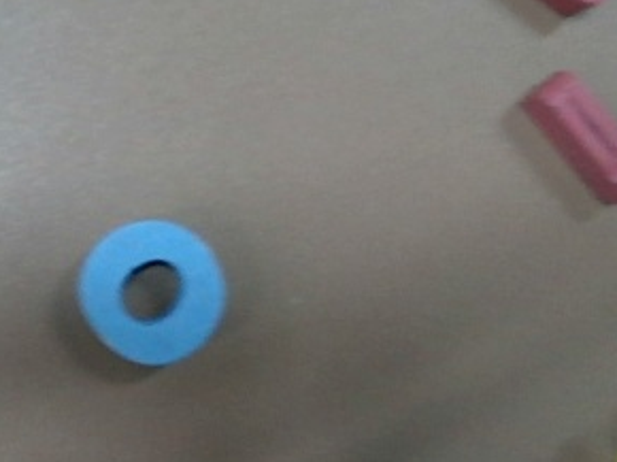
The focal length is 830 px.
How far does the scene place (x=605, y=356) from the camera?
17.7cm

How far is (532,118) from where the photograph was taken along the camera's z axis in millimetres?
172

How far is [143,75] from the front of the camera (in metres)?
0.15

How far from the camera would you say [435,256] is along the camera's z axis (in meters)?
0.17

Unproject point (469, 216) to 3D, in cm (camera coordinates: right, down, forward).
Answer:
(3.1, -0.3, 16.8)

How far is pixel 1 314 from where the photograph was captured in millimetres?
139

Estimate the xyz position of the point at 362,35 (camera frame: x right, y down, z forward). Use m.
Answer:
(0.010, -0.037, 0.161)

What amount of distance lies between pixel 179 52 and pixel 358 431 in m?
0.08

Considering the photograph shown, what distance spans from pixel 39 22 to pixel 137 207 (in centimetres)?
3.7

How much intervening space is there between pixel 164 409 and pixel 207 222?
0.116ft

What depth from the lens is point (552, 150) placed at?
17.4 cm

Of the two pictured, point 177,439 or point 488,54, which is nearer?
point 177,439

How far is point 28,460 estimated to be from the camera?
0.459ft

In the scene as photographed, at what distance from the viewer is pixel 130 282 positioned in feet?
0.48

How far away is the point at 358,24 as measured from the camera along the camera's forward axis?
161 mm

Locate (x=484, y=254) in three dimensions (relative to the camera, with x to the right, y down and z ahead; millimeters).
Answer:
(34, 5, 169)

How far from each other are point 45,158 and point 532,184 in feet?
0.31

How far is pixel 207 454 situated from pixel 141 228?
0.04 meters

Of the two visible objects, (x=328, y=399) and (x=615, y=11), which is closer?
(x=328, y=399)

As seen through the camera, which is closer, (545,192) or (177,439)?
(177,439)

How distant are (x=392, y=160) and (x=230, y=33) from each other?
3.9 cm
